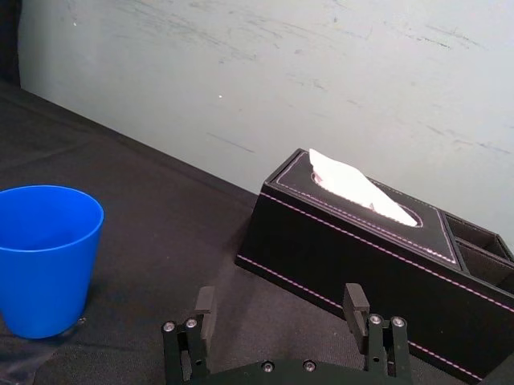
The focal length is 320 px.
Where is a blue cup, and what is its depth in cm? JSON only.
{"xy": [50, 224], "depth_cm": 21.5}
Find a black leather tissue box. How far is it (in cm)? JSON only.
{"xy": [439, 273], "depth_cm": 24.8}
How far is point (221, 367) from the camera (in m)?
0.22
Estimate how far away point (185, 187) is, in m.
0.41
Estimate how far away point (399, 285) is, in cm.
26.4
